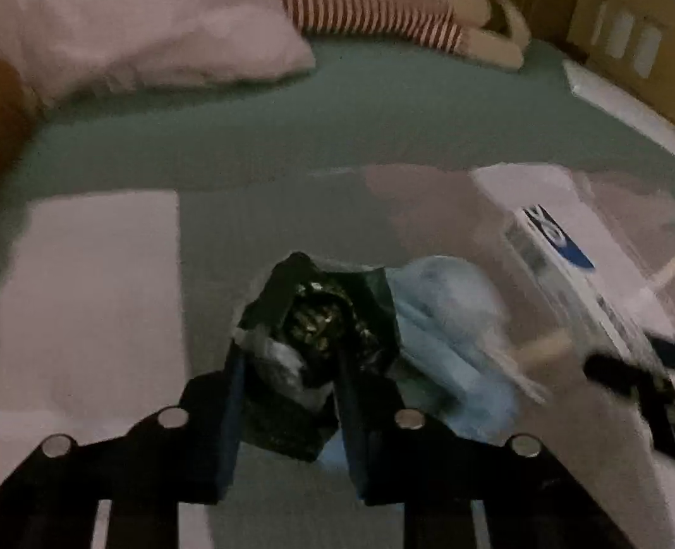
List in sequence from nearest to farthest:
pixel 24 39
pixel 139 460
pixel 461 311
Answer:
pixel 139 460 < pixel 461 311 < pixel 24 39

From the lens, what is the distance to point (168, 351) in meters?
0.19

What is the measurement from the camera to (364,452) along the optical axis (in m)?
0.08

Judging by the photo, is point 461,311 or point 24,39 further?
point 24,39

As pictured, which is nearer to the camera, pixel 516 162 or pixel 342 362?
pixel 342 362

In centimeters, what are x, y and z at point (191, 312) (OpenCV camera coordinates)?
(-8.3, 2.2, 21.1)

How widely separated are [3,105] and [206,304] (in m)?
0.29

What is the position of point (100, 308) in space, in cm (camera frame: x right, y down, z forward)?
(-13.8, 2.2, 19.8)

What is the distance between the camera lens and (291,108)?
0.40 m

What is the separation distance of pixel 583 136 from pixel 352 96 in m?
0.40

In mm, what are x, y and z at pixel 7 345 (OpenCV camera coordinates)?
(-191, 46, 164)

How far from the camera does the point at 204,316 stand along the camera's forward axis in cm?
21.1

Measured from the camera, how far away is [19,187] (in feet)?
0.83

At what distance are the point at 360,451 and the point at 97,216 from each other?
26.0 centimetres

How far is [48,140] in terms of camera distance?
11.98 inches

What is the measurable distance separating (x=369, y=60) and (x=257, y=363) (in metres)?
0.59

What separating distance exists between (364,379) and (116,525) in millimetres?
68

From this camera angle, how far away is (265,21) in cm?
45.1

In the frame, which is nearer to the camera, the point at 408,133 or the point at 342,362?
the point at 342,362

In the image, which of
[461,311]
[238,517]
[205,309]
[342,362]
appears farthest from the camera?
[205,309]

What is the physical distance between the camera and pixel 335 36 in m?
0.64

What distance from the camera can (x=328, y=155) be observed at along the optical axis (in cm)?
34.2

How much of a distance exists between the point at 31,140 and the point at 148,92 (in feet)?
0.51
